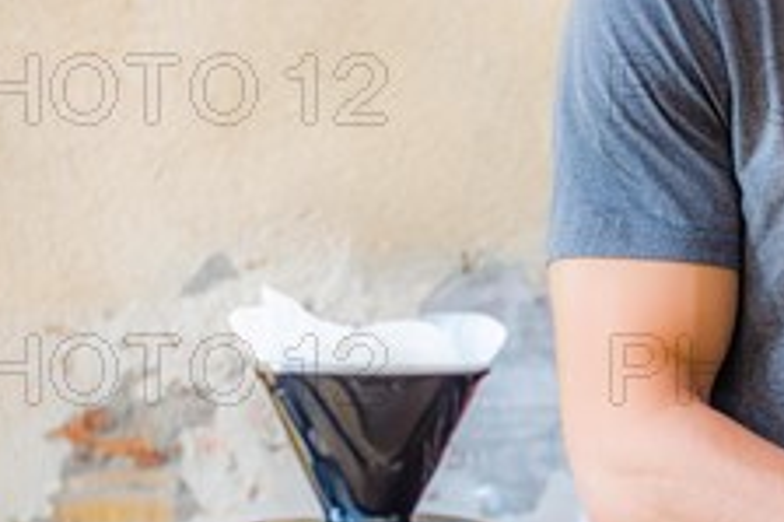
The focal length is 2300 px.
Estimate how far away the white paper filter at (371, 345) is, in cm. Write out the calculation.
Edge pixels: (230, 329), (507, 335)
Real span ≈ 17.1 cm
Apparent span = √((507 - 230)² + (335 - 329)²) = 277 px
Depth = focal length · real span / apparent span = 2300 · 17.1 / 277 = 142.0 cm
